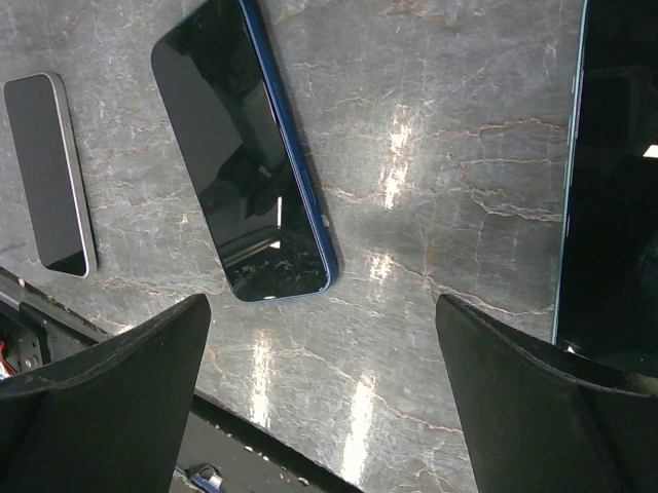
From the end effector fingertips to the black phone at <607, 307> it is 9.9 cm.
